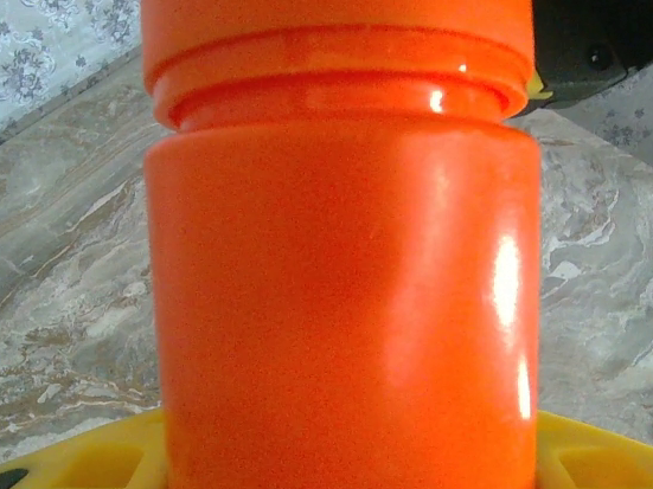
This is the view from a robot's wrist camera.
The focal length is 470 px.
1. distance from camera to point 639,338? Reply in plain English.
Point 639,338 appears at a camera distance of 16.9 inches.
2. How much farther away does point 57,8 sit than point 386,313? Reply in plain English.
The depth of point 57,8 exceeds that of point 386,313 by 15.3 inches.
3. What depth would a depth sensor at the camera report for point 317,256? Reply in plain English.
The distance between the lens and point 317,256 is 2.0 inches.
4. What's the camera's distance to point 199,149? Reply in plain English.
The estimated depth of point 199,149 from the camera is 2.1 inches.
